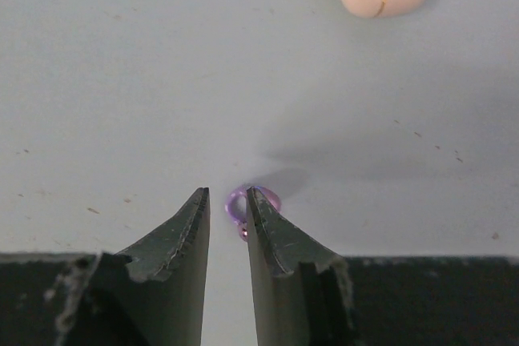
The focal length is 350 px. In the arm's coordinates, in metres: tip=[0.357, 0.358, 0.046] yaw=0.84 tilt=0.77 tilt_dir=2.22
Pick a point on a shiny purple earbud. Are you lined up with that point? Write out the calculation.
Shiny purple earbud: at (236, 214)
Going straight down, the gripper lands at: (217, 181)
Offset right in the image ~ 0.010 m
Offset up in the image ~ -0.018 m
Image right, in the arm's axes = (cos(yaw), sin(yaw)) = (cos(0.84), sin(0.84)) = (0.667, 0.745)
Image up, in the arm's axes = (-sin(yaw), cos(yaw)) = (-0.745, 0.667)
Move = offset right * image right + offset up * image up = 0.010 * (0.667, 0.745) + (-0.018) * (-0.745, 0.667) = (0.020, -0.005) m
Goal = tip + move = (0.357, 0.358) + (0.020, -0.005) = (0.377, 0.353) m
Length of the move = sqrt(0.020**2 + (-0.005)**2) = 0.021 m
Lined up (within 0.02 m)? 0.021 >= 0.02, so no
